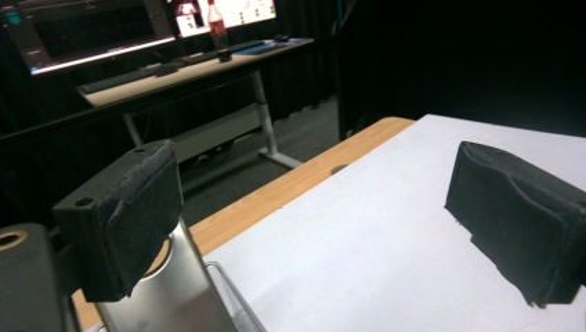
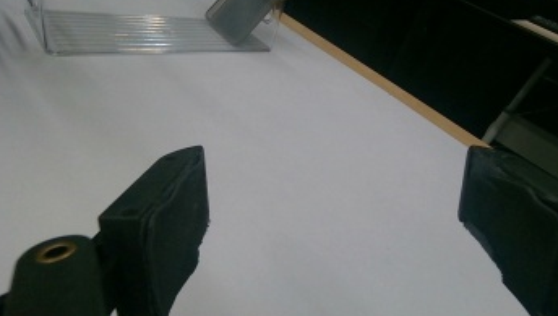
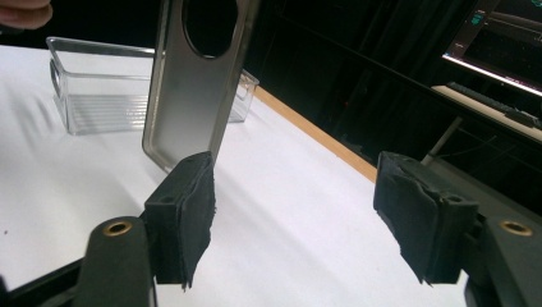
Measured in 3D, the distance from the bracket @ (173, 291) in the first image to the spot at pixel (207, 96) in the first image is 194.4 cm.
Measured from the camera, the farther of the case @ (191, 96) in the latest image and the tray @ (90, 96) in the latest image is the tray.
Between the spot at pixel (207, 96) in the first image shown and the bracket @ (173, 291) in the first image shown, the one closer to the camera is the bracket @ (173, 291) in the first image shown.
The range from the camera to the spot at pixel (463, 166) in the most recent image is 171.7 cm.
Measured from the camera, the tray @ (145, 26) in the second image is 35.8 cm away.
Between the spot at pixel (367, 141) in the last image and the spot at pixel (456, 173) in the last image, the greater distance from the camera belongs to the spot at pixel (367, 141) in the last image.
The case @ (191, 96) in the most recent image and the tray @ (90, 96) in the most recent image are 14.8 cm apart.
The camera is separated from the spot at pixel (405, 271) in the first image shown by 30.5 cm.
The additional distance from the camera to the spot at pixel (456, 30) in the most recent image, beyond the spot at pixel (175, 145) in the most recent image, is 112.7 cm.
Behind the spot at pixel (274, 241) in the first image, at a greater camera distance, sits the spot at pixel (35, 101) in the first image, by 113.0 cm.
